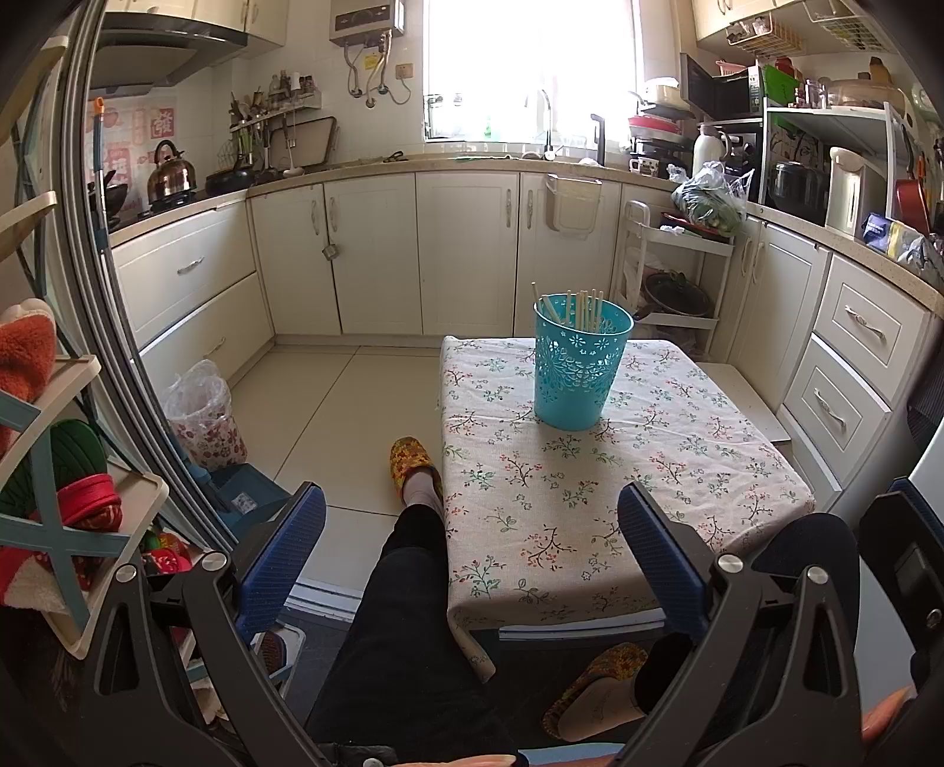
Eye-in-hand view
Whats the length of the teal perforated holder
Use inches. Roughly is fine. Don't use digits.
eight inches
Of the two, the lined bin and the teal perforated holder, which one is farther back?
the lined bin
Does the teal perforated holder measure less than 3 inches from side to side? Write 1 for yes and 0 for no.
0
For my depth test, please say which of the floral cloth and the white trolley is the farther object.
the white trolley
